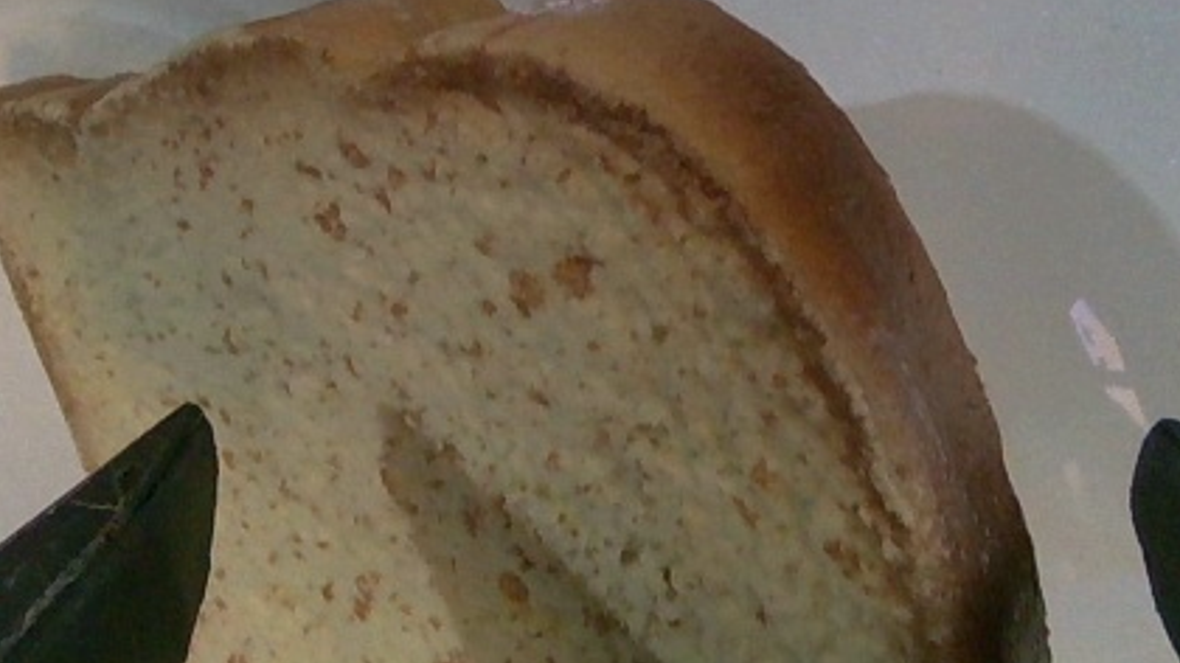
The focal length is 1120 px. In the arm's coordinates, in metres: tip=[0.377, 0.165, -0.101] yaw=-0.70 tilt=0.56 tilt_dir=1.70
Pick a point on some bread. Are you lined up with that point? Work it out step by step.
Bread: pixel (523, 414)
Where the gripper would land: (669, 454)
Gap right in the picture: about -0.012 m
Gap up in the picture: about 0.003 m
Picture right, in the arm's axes = (cos(yaw), sin(yaw)) = (cos(-0.70), sin(-0.70)) = (0.765, -0.644)
Picture up, in the arm's axes = (-sin(yaw), cos(yaw)) = (0.644, 0.765)
Move = gap right * picture right + gap up * picture up = -0.012 * (0.765, -0.644) + 0.003 * (0.644, 0.765) = (-0.007, 0.010) m
Goal = tip + move = (0.377, 0.165) + (-0.007, 0.010) = (0.370, 0.175) m
Length of the move = sqrt((-0.007)^2 + 0.010^2) = 0.012 m
Lined up (within 0.02 m)? 0.012 < 0.02, so yes
